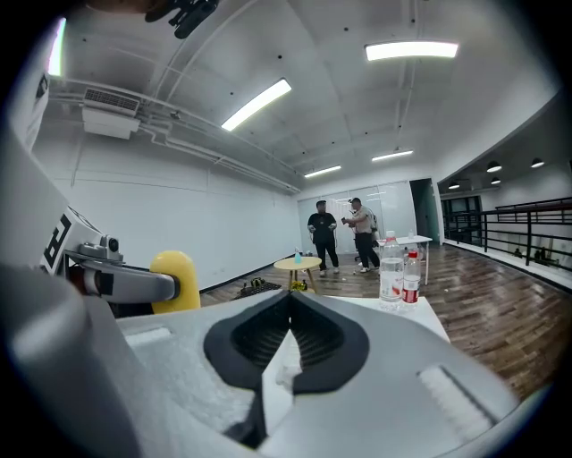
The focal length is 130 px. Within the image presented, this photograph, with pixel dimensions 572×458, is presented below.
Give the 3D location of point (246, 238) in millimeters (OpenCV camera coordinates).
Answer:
(-1172, 341, 3399)

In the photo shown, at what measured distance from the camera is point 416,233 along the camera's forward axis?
3.504 meters

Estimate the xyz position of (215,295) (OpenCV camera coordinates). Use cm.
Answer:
(-139.8, 130.6, 214.6)

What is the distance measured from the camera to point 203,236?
246.7cm

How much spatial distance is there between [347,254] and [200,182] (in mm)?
4868

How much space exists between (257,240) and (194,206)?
6.185ft

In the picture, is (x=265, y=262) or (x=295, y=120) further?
(x=265, y=262)

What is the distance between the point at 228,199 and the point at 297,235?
3.173 m

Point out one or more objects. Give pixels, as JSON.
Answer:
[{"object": "soap", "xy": [187, 269]}]

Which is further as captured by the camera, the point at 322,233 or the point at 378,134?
the point at 378,134

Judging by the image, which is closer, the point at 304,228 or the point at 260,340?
the point at 260,340

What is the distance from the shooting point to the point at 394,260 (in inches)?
15.37

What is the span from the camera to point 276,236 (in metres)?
4.451

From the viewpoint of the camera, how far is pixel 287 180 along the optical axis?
5.007m

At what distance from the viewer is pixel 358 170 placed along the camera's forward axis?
4510 mm

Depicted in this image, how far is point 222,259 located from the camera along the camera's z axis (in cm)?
274.7

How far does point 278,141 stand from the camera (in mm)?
3579

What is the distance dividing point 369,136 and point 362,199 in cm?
213.4
